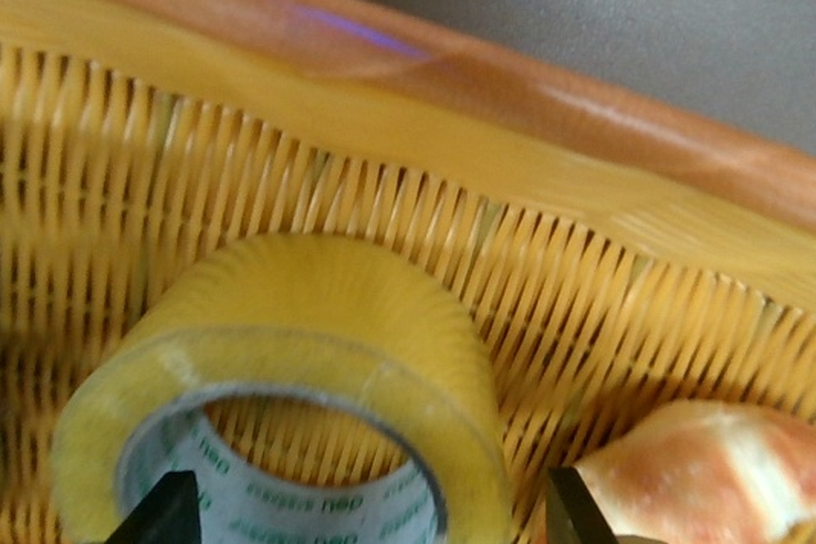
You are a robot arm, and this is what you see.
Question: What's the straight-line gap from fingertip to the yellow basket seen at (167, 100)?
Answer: The gap is 11.2 cm.

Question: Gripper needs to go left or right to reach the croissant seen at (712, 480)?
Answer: Hmm, right.

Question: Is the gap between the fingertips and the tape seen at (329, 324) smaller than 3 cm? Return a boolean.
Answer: False

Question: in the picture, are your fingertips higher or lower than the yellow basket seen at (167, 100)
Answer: In the picture, the fingertips appear lower than the yellow basket seen at (167, 100).

